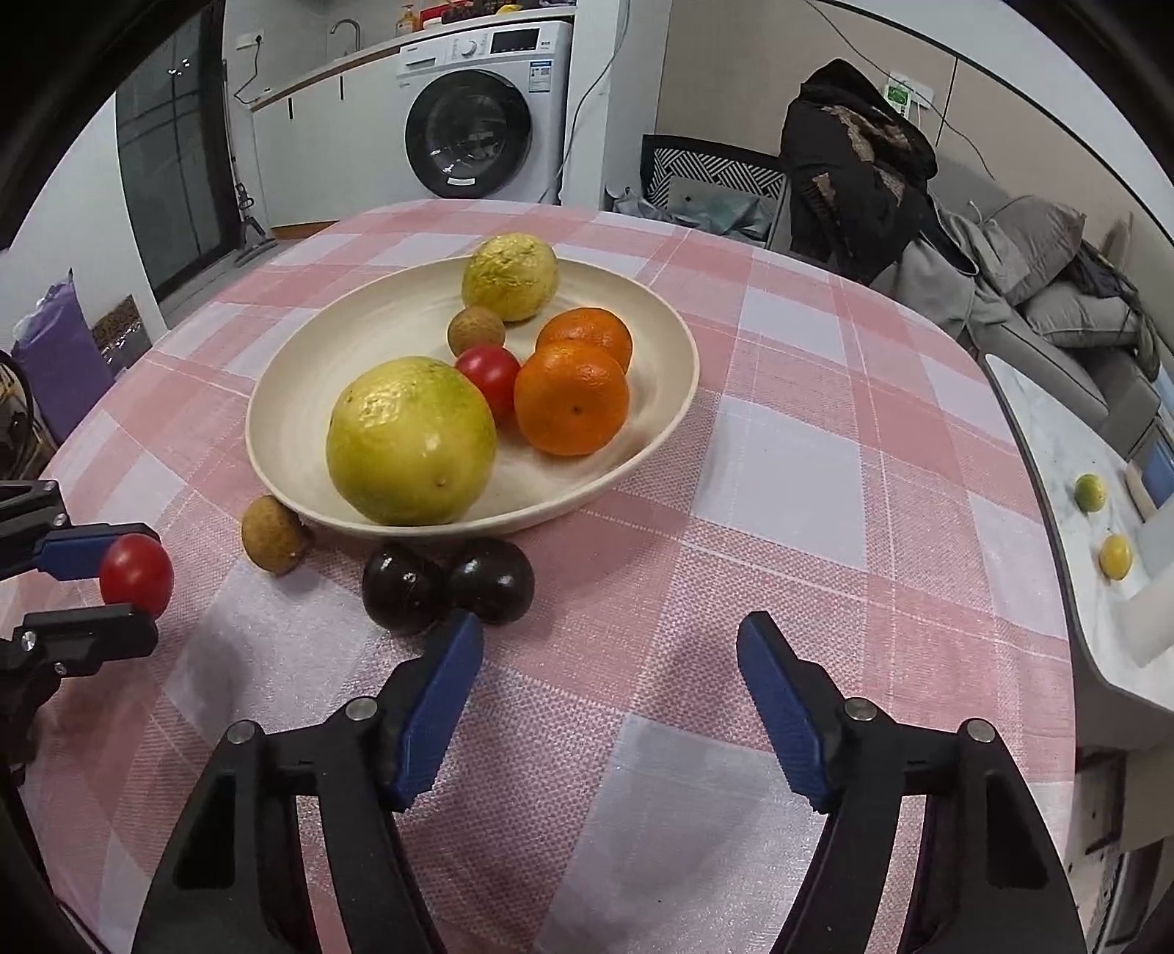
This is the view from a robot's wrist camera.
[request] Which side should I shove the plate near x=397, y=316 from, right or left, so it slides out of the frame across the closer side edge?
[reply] Right.
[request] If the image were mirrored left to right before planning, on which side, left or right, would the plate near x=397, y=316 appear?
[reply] Right.
